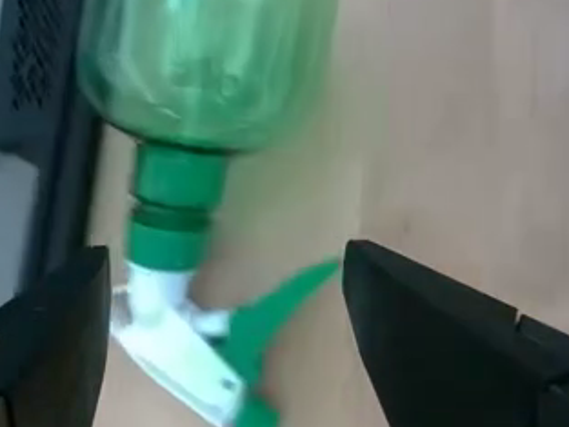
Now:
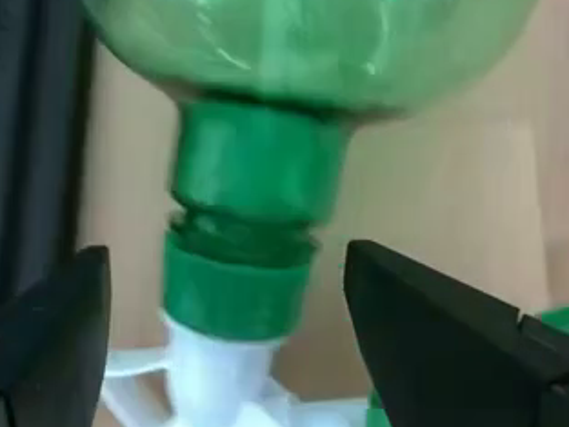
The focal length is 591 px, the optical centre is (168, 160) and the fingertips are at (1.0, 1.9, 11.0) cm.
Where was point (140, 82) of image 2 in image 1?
[120, 131]
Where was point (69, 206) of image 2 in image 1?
[85, 200]
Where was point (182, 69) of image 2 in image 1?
[140, 128]
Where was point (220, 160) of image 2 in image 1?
[159, 176]
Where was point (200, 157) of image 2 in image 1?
[148, 174]
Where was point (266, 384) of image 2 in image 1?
[183, 300]
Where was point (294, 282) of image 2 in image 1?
[199, 239]
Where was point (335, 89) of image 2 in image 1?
[219, 140]
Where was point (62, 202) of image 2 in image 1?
[80, 197]
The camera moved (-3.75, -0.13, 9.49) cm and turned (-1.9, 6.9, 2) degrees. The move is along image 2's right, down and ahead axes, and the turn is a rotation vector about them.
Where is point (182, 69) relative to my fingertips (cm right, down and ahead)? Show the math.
Same point in image 1: (140, 128)
Lens distortion: small
Corrected for the turn = (140, 128) rotated by (1.9, -6.9, -2) degrees = (66, 110)
Disparity in x = 66 - 182 = -116 px
Pixels from centre = 66 - 168 = -102 px
Depth = (focal length · move right - pixels from centre · move ahead) / disparity = (591 · (-3.75) - (-102) · 9.49) / (-116) = (-2216.25 - (-967.98)) / (-116) = -1248.27 / (-116) = 10.8 cm
Right of the camera = (x - centre x) · depth / focal length = (182 - 168) · 10.8 / 591 = 0.3 cm
Down from the camera = (y - centre y) · depth / focal length = (69 - 160) · 10.8 / 591 = -1.7 cm
Offset = (right, down, depth) - fingertips = (0.3, -1.7, 10.8) - (1.0, 1.9, 11.0) = (-0.7, -3.6, -0.2) cm
Would closing now pinch that exact spot? no
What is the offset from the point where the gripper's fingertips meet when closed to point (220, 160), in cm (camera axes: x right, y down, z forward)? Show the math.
Same point in image 1: (159, 176)
Lens distortion: small
Corrected for the turn = (159, 176) rotated by (1.9, -6.9, -2) degrees = (88, 158)
Disparity in x = 88 - 220 = -132 px
Pixels from centre = 88 - 168 = -80 px
Depth = (focal length · move right - pixels from centre · move ahead) / disparity = (591 · (-3.75) - (-80) · 9.49) / (-132) = (-2216.25 - (-759.2)) / (-132) = -1457.05 / (-132) = 11.0 cm
Right of the camera = (x - centre x) · depth / focal length = (220 - 168) · 11.0 / 591 = 1.0 cm
Down from the camera = (y - centre y) · depth / focal length = (160 - 160) · 11.0 / 591 = 0.0 cm
Offset = (right, down, depth) - fingertips = (1.0, 0.0, 11.0) - (1.0, 1.9, 11.0) = (0.0, -1.9, 0.0) cm
Would closing now pinch that exact spot? maybe
